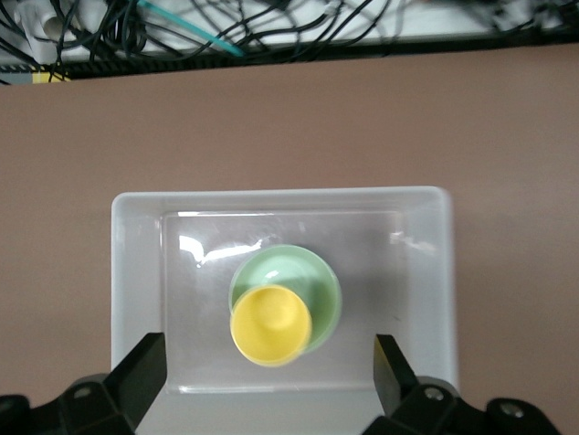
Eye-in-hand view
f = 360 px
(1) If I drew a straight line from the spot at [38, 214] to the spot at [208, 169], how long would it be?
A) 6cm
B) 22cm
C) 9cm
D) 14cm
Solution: B
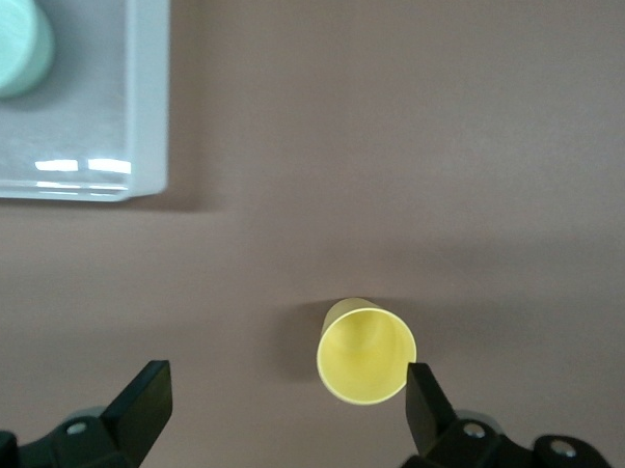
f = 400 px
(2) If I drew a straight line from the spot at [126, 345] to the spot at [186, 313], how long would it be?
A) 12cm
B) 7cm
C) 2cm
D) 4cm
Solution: B
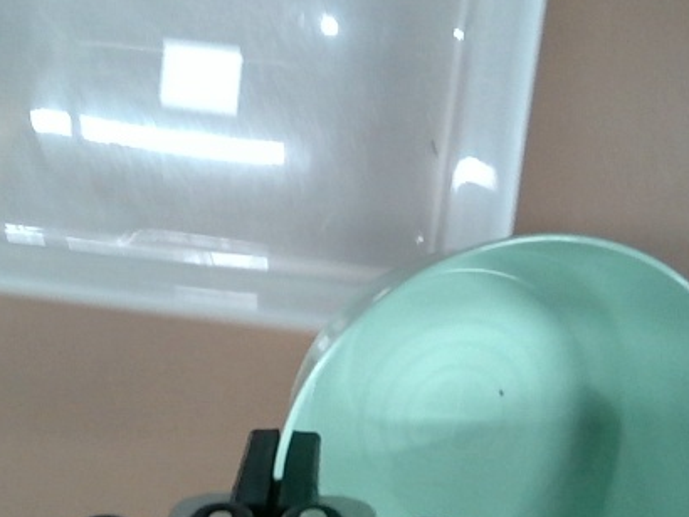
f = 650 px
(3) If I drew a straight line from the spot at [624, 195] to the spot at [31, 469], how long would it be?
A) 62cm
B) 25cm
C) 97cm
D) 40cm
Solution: D
